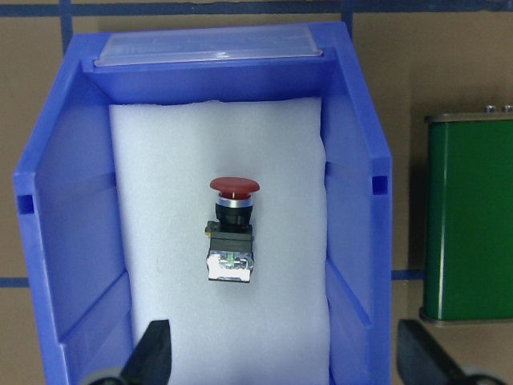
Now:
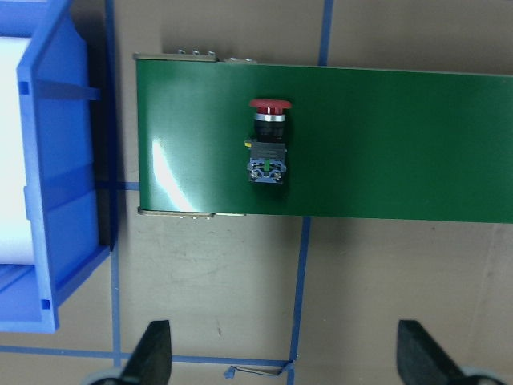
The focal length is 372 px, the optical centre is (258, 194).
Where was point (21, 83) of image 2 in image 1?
[376, 178]
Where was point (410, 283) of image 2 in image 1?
out of view
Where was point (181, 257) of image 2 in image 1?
hidden
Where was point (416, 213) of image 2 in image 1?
out of view
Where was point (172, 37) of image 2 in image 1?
[419, 88]
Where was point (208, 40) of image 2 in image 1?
[461, 89]
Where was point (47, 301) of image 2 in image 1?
out of view
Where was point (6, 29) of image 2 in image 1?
[235, 95]
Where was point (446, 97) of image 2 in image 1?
out of view
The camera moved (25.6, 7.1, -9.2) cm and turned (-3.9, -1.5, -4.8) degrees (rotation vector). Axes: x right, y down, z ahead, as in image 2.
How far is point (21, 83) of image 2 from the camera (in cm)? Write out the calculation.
Same point in image 1: (376, 178)
Lens distortion: small
Without the rotation = (376, 178) rotated by (3.9, 1.5, 4.8) degrees = (389, 163)
Shift in x = 389 - 21 = 368 px
Pixels from centre = 389 - 258 = 131 px
Depth = (focal length × move right - pixels from centre × move ahead) / shift = (372 × 25.6 - 131 × (-9.2)) / 368 = (9523.2 - (-1205.2)) / 368 = 10728.4 / 368 = 29.2 cm
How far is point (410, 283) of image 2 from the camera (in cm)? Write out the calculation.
Same point in image 1: out of view, so can't triangulate
Depth by eye ≈ 48.5 cm
